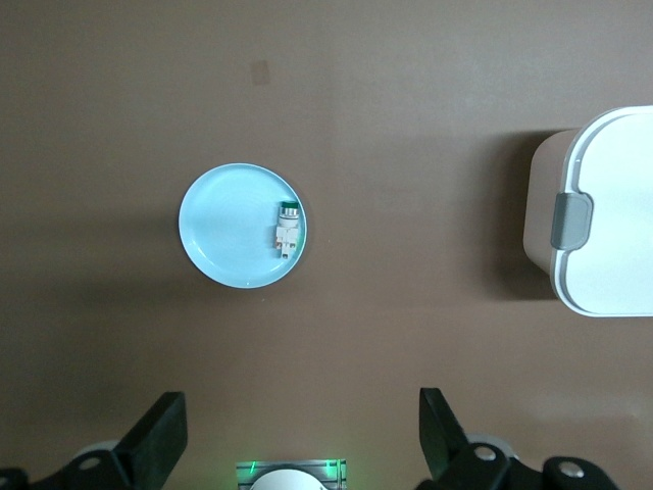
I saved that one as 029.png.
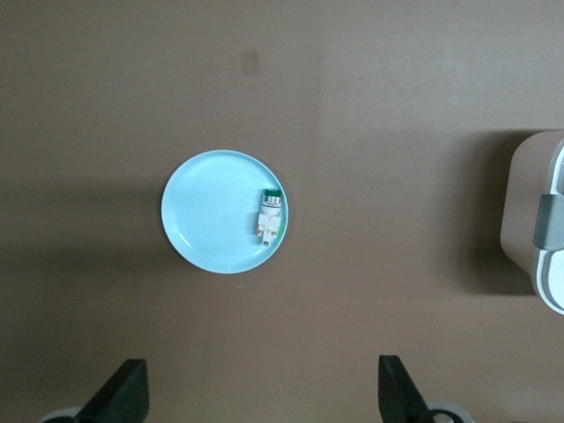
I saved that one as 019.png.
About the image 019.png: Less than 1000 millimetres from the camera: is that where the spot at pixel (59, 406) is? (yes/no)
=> yes
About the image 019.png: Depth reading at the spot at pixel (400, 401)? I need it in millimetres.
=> 116
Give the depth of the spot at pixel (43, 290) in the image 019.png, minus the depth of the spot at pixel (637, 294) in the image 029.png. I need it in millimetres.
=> 163
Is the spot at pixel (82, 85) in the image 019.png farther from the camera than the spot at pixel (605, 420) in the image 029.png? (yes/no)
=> no
